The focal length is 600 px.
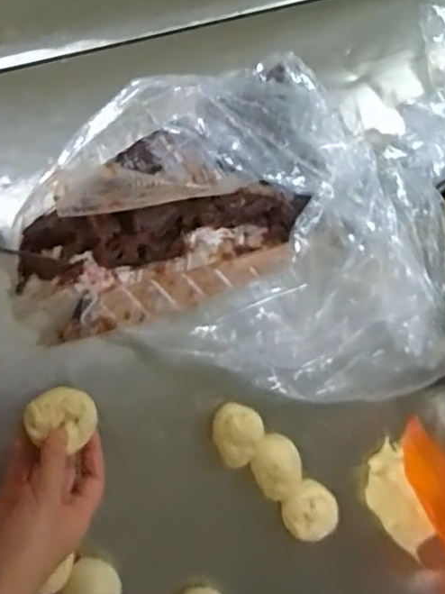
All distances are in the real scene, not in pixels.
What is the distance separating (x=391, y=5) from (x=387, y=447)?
1.713ft

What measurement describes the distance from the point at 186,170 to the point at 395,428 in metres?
0.341

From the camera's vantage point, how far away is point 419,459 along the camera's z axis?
0.690m

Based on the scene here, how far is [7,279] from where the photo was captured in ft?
2.062

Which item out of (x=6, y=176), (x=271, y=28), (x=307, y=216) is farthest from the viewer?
(x=271, y=28)

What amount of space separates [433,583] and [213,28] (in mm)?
643

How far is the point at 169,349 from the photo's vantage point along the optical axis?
0.661 meters

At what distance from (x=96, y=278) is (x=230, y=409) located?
0.609 feet

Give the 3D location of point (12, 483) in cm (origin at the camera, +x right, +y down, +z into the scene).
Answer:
(-17.0, 14.2, 51.1)

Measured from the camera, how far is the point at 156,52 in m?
0.698

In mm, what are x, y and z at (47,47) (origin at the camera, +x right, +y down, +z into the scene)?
(-213, -302, 671)

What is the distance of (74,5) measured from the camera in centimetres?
67.6

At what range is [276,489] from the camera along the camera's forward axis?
2.209 ft

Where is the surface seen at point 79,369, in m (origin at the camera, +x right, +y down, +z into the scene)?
(-0.155, 0.071, 0.668)

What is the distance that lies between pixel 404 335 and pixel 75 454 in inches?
12.54

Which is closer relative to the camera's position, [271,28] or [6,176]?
[6,176]

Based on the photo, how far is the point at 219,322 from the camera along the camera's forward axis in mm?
656

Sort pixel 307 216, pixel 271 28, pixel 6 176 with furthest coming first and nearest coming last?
pixel 271 28 > pixel 6 176 > pixel 307 216

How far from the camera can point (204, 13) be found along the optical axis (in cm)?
71.5

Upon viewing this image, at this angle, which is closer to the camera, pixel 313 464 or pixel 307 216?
pixel 307 216

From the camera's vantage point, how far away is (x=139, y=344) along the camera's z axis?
0.666 metres

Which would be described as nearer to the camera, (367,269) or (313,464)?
(367,269)

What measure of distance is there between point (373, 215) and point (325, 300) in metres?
0.097
